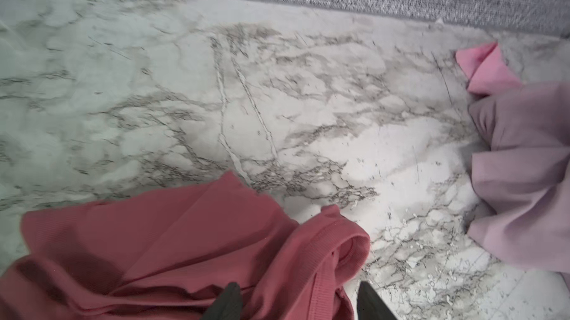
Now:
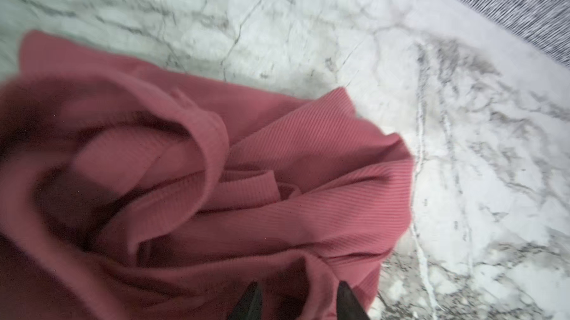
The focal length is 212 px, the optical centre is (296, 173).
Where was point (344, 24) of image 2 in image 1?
[151, 44]
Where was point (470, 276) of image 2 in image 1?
[275, 159]
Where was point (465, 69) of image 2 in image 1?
[251, 39]
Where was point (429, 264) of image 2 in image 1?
[242, 160]
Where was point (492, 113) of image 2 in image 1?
[277, 58]
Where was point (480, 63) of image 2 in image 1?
[262, 32]
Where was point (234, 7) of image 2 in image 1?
[69, 62]
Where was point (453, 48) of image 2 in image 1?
[238, 29]
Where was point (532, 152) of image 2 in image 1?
[314, 72]
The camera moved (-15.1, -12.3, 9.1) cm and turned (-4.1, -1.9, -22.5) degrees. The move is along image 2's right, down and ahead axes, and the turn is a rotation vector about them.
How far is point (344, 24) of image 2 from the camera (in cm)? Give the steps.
Match in image 1: (151, 44)
Lens distortion: small, but non-square pixels can throw off triangulation
Estimated depth ≈ 19.0 cm
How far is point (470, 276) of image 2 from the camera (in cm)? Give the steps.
Match in image 1: (275, 159)
Lens distortion: small, but non-square pixels can throw off triangulation
Estimated depth ≈ 17.7 cm
